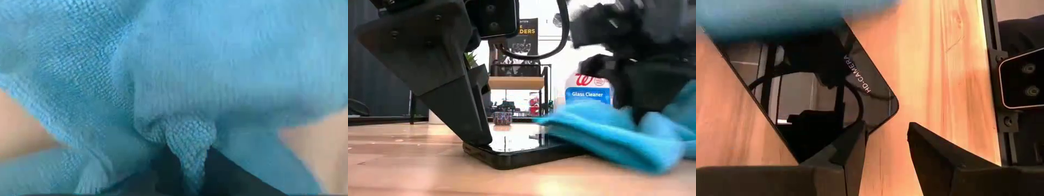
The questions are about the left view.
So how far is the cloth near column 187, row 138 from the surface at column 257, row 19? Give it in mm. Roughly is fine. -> 60 millimeters
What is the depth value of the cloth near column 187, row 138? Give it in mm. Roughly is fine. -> 90 millimeters
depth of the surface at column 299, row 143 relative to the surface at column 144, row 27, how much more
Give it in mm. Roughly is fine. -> 31 millimeters
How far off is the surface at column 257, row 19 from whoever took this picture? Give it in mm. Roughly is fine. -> 101 millimeters
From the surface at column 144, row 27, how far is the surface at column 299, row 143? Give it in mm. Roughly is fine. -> 102 millimeters
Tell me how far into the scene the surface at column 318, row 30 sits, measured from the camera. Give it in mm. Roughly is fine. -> 106 millimeters
